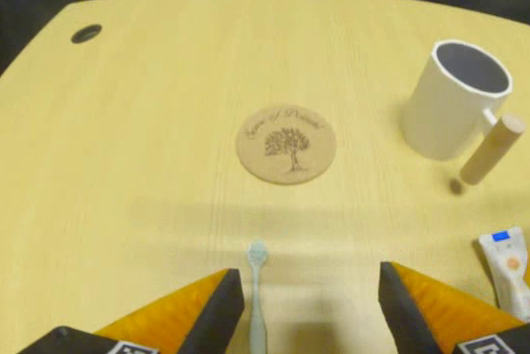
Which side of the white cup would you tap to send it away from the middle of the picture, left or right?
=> left
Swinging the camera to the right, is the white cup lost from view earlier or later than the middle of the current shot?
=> later
